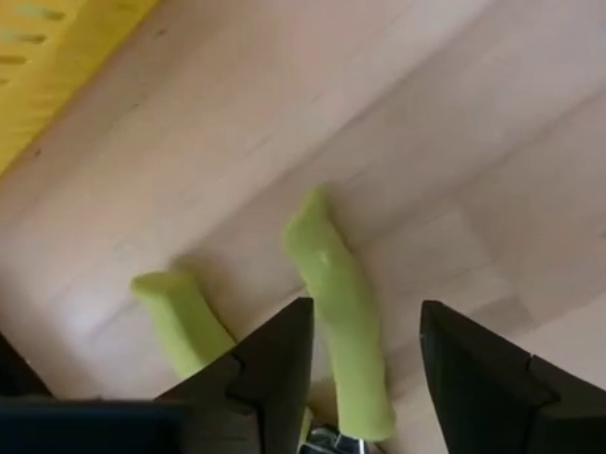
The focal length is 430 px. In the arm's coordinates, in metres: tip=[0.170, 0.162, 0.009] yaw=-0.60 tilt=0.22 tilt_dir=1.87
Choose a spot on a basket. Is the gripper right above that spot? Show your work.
Basket: pixel (8, 54)
Spot straight below the gripper: (370, 294)
Error right in the image ≈ -0.080 m
Error up in the image ≈ 0.063 m
Image right, in the arm's axes = (cos(yaw), sin(yaw)) = (cos(-0.60), sin(-0.60)) = (0.825, -0.565)
Image up, in the arm's axes = (-sin(yaw), cos(yaw)) = (0.565, 0.825)
Move = error right × image right + error up × image up = -0.080 × (0.825, -0.565) + 0.063 × (0.565, 0.825) = (-0.030, 0.097) m
Target = tip + move = (0.170, 0.162) + (-0.030, 0.097) = (0.140, 0.259) m
Length of the move = √((-0.030)² + 0.097²) = 0.102 m
Lined up (within 0.02 m)? 0.102 ≥ 0.02, so no
